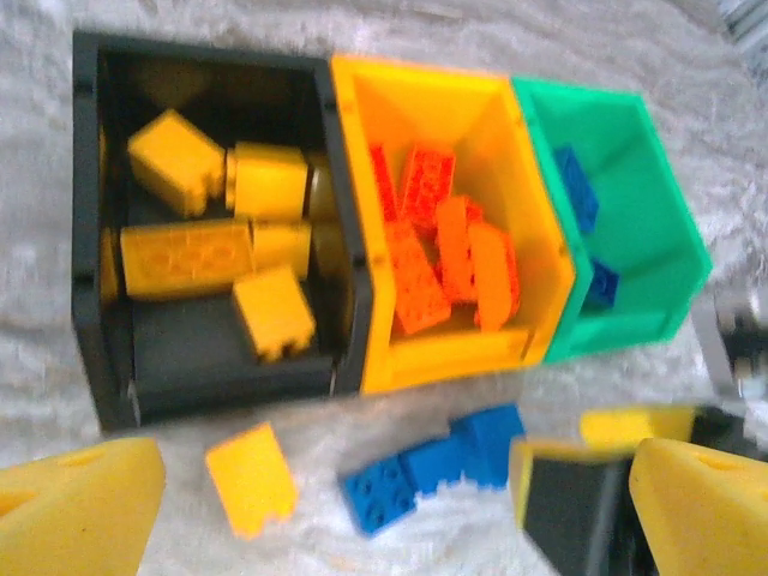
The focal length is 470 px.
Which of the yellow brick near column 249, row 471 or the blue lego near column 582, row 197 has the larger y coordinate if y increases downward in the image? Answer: the yellow brick
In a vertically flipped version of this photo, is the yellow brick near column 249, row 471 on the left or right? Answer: left
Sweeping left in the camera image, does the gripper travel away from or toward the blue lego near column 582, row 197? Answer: away from
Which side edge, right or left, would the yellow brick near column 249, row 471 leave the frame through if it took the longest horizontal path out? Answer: right
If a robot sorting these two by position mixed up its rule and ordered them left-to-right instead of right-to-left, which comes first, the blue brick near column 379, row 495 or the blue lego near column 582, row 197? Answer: the blue brick
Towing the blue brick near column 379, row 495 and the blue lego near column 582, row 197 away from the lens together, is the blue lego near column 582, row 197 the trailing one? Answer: no
